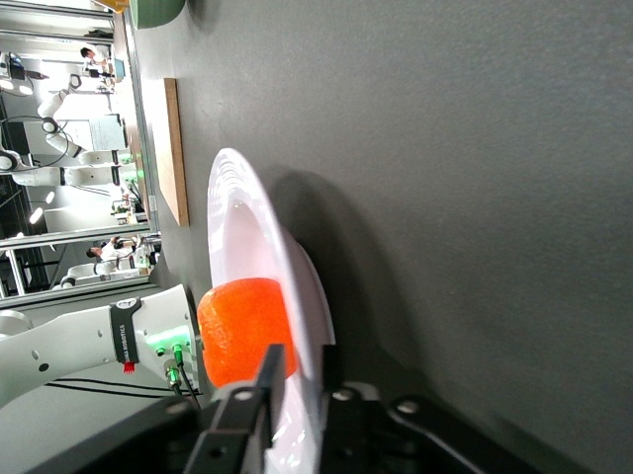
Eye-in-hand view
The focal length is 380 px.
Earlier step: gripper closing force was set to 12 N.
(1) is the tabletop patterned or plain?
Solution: It's a plain dark grey with a fine speckled texture and no bold pattern.
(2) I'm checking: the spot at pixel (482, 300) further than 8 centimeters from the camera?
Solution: yes
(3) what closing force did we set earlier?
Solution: The closing force was set to 12 N.
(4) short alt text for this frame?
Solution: Robot gripper at a dish on a lab table
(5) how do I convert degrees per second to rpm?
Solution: Divide the degrees per second by 6 to get rpm.
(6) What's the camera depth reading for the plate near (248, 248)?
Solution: 26.6 centimeters
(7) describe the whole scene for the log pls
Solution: A black gripper is at a white dish holding an orange, rounded object on a grey tabletop, and the view is turned sideways. A white robot arm with a green light stands nearby, with a wooden board and part of a green object further along the table. Behind them is a lab area with more white robot arms and people.
